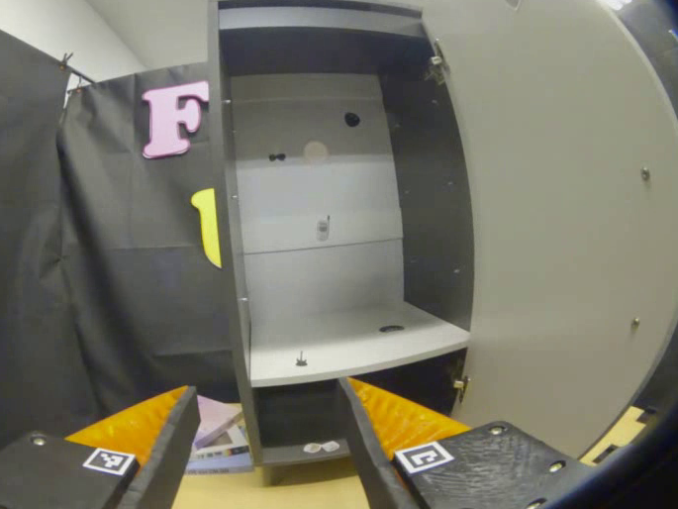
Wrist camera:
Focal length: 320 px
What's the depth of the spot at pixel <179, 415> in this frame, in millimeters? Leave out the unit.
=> 103
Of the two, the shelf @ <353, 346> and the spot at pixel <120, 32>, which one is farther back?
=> spot at pixel <120, 32>
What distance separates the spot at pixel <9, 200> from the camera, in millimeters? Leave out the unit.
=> 537
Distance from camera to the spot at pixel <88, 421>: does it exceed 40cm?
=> yes
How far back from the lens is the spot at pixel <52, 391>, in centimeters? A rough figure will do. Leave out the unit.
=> 60
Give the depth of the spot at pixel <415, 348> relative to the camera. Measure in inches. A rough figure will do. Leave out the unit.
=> 20
